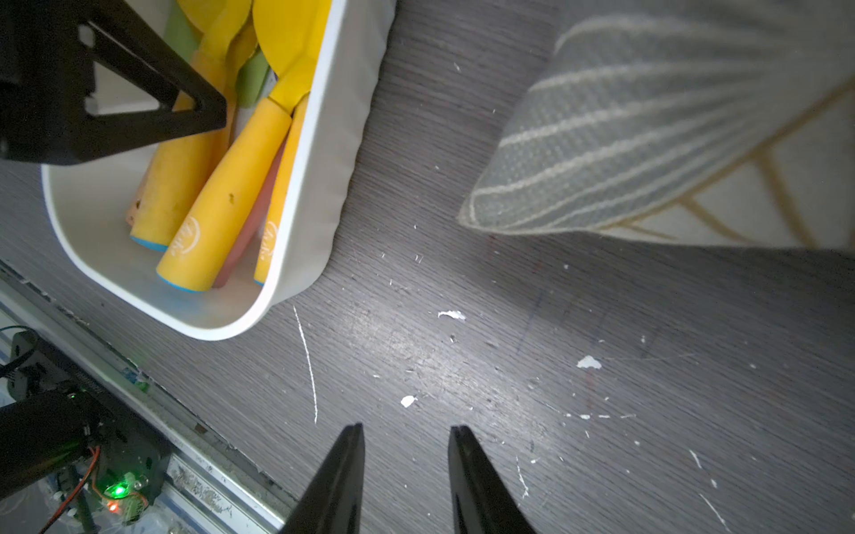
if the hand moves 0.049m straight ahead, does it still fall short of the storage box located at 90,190 Yes
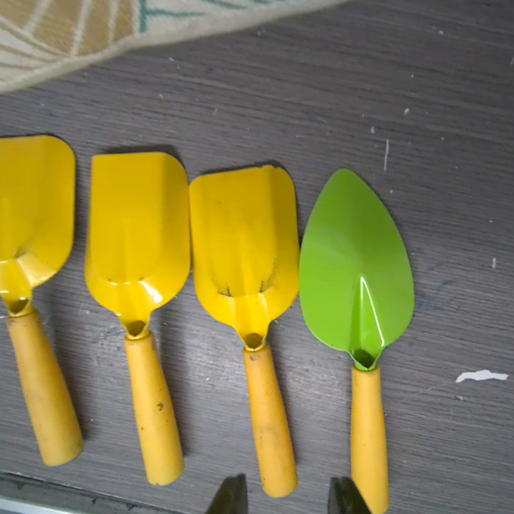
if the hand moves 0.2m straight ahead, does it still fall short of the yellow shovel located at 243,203 No
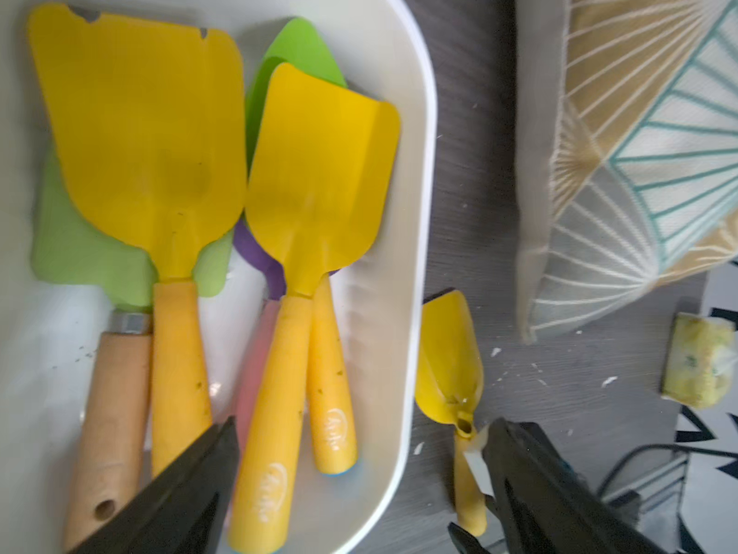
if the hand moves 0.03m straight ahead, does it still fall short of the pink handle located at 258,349 Yes
